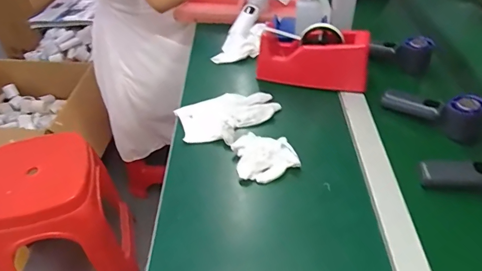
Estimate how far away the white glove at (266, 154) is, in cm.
60.2
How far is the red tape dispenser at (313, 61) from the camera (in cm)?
73.2
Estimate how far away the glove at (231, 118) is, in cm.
68.7
